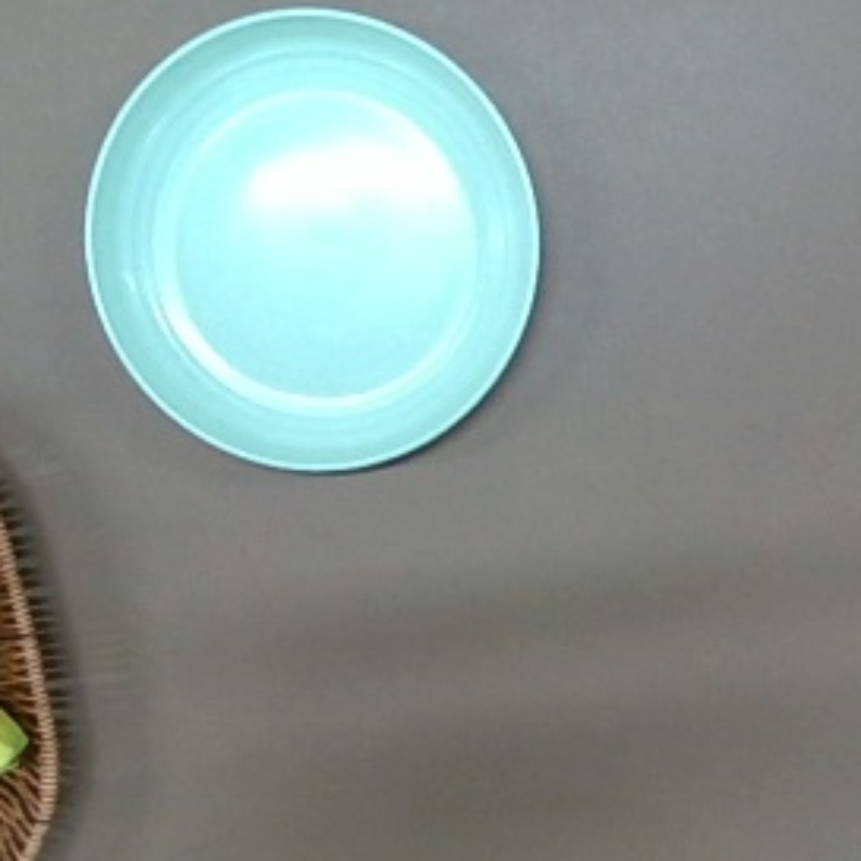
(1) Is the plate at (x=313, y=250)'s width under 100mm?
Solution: No
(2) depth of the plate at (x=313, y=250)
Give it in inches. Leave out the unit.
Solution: 21.6
